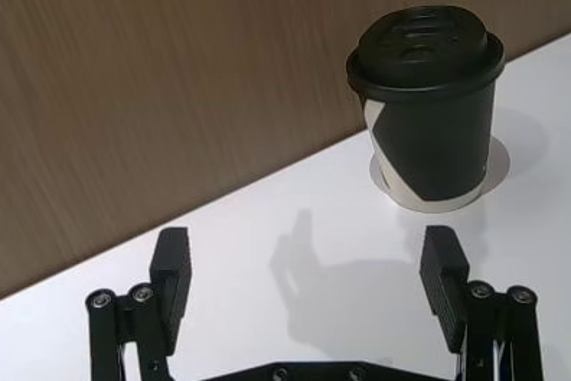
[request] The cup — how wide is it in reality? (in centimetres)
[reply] 7.5
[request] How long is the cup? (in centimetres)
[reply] 12.5
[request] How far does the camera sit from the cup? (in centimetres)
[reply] 29.5
